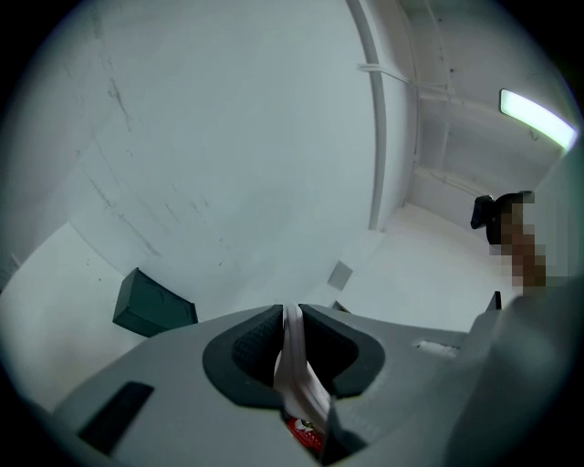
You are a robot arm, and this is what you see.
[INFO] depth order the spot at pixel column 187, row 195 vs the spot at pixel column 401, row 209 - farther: spot at pixel column 401, row 209
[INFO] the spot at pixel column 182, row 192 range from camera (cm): 30
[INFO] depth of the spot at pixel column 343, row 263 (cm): 109
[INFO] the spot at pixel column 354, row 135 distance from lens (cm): 61
